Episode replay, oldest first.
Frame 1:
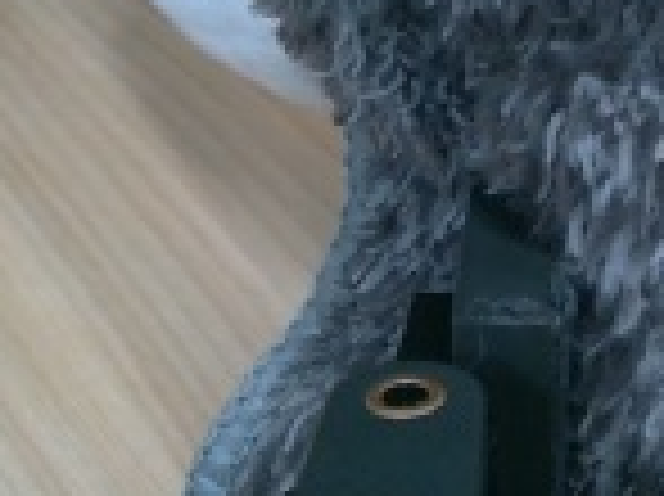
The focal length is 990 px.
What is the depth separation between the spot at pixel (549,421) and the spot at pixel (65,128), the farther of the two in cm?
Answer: 19.9 centimetres
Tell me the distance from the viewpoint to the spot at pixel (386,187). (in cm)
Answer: 10.5 centimetres
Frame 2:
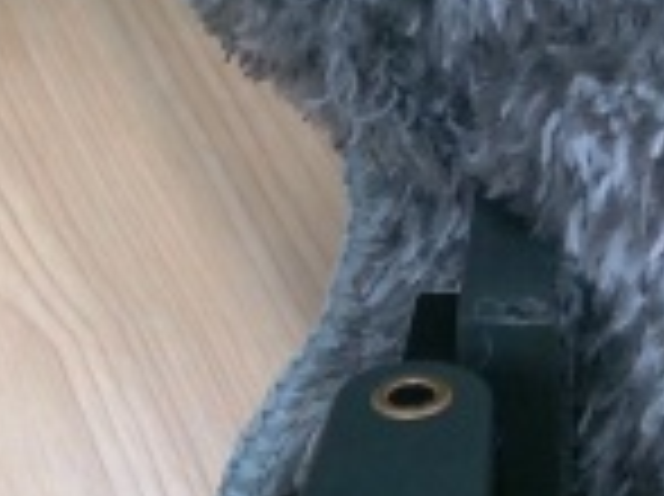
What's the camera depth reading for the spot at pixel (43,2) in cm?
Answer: 23.9 centimetres
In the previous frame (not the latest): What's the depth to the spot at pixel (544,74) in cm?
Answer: 8.3 centimetres
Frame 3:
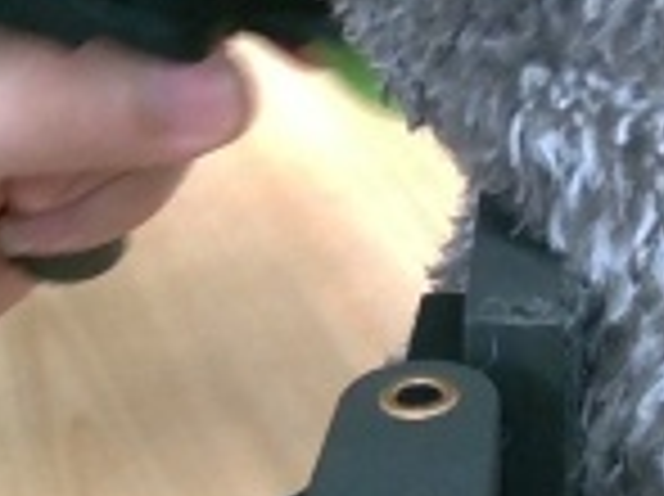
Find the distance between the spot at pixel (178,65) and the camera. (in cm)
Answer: 15.8 centimetres
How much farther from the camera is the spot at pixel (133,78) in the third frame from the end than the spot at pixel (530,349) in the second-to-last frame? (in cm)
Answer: 20.2 centimetres
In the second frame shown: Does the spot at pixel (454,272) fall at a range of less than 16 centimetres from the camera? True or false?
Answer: true
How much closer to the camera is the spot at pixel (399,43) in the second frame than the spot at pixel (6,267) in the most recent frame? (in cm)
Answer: 12.4 centimetres
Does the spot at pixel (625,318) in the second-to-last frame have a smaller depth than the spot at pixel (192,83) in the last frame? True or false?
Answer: true
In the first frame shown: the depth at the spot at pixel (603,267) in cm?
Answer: 7.7 centimetres
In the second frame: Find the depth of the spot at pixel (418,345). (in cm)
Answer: 8.6 centimetres
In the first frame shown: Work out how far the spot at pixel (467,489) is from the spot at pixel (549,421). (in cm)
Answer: 1.5 centimetres
